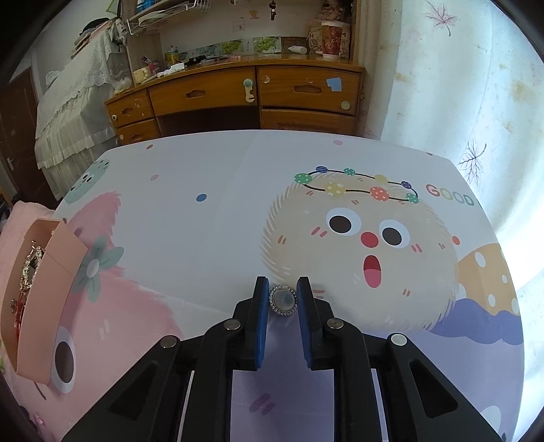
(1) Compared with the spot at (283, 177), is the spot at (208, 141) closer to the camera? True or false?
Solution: false
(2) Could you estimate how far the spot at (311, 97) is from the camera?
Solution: 58.5 cm
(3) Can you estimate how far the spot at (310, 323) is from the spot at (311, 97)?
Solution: 71.3 cm
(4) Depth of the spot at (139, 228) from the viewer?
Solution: 16.9 cm
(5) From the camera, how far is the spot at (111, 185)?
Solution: 22.1 cm
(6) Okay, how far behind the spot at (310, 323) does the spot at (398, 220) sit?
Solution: 9.4 cm
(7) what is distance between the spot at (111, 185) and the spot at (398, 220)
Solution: 35.9 cm
